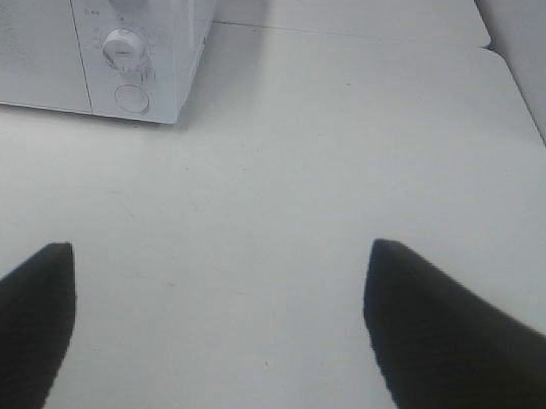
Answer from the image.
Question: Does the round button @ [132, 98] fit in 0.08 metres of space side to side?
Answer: yes

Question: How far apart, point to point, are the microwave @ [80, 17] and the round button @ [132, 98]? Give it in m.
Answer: Close to 0.096 metres.

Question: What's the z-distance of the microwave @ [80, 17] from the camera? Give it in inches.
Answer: I'd estimate 18.3 inches.

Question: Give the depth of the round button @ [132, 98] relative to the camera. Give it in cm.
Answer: It's about 52.2 centimetres away.

